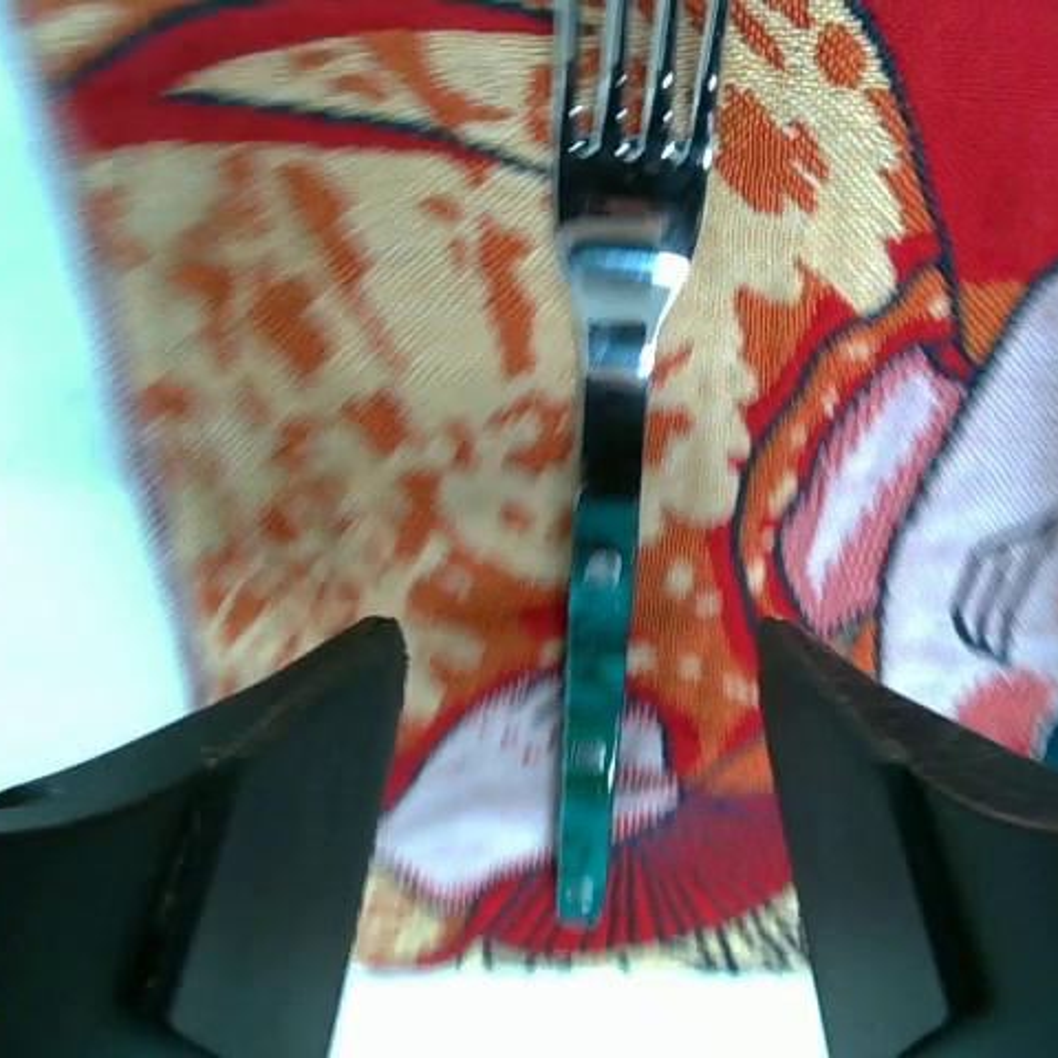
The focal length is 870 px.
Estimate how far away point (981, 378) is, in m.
0.15
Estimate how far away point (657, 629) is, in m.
0.17
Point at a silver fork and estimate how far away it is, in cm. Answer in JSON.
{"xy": [629, 188], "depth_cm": 13.0}
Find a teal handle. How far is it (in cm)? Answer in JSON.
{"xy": [609, 519], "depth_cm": 15.3}
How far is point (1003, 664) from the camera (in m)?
0.18
